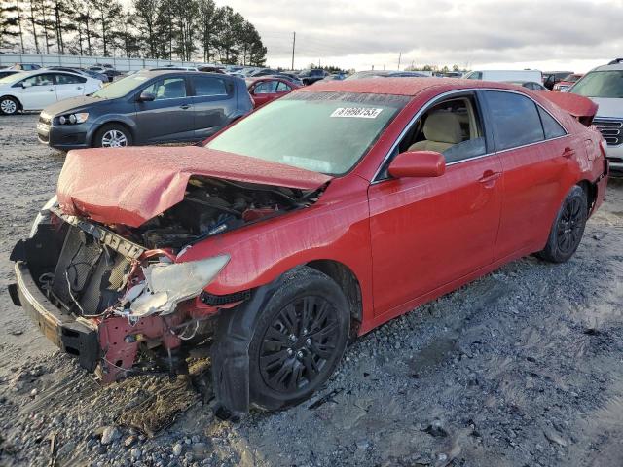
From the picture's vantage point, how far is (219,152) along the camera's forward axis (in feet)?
10.5

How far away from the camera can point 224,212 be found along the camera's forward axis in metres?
2.65

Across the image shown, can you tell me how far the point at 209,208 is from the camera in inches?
106

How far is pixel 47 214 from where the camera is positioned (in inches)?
124

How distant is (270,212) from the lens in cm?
260

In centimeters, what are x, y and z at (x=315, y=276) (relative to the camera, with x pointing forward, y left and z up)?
(263, -2, -23)

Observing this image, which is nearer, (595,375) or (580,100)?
(595,375)

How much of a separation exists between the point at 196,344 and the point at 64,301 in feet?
2.91

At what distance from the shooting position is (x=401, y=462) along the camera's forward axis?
240cm

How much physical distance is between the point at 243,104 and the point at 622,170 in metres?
7.26

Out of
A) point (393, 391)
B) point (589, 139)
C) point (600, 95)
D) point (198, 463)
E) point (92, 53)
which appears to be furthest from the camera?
point (92, 53)

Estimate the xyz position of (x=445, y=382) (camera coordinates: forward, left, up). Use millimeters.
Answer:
(3021, -801, -894)

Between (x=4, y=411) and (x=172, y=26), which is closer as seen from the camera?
(x=4, y=411)

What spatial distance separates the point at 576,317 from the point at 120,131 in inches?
329

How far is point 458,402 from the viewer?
285cm

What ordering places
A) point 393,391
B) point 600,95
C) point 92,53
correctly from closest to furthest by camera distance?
point 393,391
point 600,95
point 92,53

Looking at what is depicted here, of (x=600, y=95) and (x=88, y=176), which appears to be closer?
(x=88, y=176)

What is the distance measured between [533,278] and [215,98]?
7.82 meters

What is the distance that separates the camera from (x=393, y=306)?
3150 mm

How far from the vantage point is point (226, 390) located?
2412mm

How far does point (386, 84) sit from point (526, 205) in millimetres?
1470

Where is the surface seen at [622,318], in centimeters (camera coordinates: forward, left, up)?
(383, -236, -65)

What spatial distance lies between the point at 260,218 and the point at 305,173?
370 millimetres
